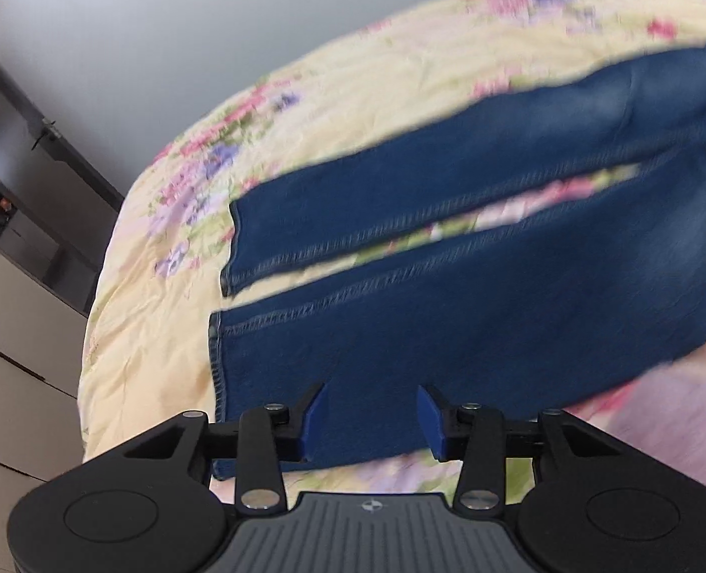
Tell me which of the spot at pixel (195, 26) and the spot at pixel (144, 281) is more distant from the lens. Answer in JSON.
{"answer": "spot at pixel (195, 26)"}
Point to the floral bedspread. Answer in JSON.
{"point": [169, 343]}
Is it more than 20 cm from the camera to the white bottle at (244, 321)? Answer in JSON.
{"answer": null}
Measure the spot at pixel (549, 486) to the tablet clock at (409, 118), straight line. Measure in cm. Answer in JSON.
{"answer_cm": null}
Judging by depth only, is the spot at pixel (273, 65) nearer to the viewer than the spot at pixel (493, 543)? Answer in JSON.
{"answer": false}
